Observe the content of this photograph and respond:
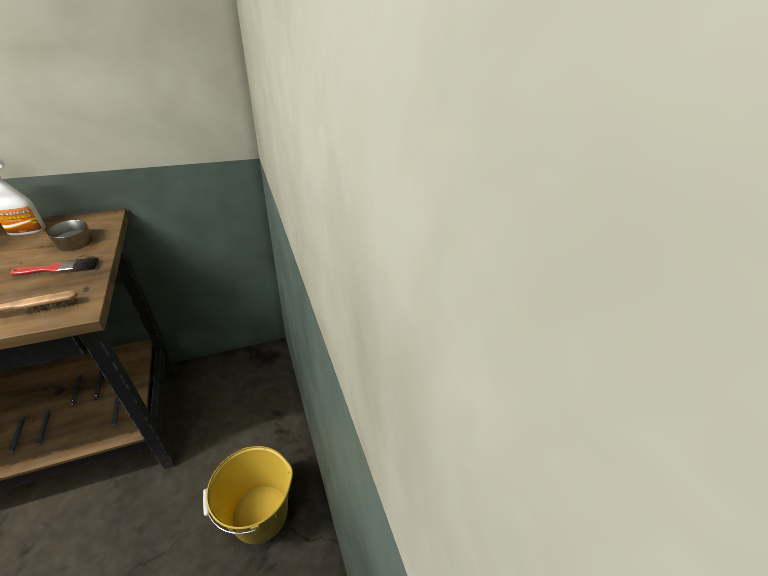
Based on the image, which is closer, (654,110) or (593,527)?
(654,110)

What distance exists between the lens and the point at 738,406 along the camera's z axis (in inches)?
4.27

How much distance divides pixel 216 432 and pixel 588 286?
1.936 metres

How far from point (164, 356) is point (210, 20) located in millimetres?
1424

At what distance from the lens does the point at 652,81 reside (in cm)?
11.4

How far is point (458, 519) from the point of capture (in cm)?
31.5

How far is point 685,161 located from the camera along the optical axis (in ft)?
0.359

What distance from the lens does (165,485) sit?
157.7cm

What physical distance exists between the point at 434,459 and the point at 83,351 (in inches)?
48.48

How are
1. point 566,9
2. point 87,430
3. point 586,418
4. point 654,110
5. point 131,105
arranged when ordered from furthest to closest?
point 87,430, point 131,105, point 586,418, point 566,9, point 654,110

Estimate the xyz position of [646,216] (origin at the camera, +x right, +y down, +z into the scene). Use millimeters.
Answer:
(83, -23, 123)

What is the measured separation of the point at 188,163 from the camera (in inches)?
58.32

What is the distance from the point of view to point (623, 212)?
130 millimetres

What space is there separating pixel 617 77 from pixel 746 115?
4.0 cm

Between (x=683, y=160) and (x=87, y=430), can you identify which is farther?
(x=87, y=430)

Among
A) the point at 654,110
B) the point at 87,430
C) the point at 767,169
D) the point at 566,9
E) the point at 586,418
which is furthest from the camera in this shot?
the point at 87,430

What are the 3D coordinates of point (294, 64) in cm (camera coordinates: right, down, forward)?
(-13.5, -33.6, 58.4)

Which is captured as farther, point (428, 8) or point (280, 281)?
point (280, 281)

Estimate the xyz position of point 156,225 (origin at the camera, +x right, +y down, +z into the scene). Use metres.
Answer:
(-0.927, -0.255, 1.580)

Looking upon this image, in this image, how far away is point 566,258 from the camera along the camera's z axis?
0.157 metres

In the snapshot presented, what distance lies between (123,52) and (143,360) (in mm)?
1220

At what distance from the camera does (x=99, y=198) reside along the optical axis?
4.739 feet

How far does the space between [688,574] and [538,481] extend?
7.4 centimetres
